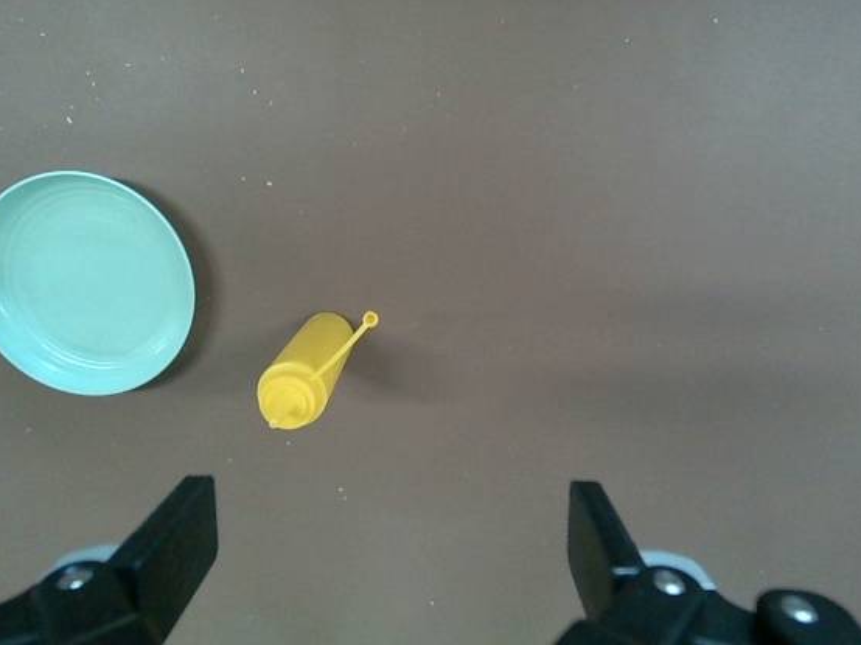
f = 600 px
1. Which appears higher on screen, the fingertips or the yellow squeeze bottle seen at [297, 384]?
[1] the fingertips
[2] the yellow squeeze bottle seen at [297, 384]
[2]
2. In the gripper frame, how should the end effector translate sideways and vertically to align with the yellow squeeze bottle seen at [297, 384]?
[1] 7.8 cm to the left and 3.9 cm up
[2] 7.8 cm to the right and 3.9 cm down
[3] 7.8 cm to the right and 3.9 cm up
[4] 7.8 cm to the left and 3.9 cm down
[4]
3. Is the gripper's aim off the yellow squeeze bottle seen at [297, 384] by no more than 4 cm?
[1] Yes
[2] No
[2]
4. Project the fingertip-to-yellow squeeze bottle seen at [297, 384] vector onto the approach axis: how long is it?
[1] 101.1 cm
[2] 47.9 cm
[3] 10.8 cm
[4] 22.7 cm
[4]
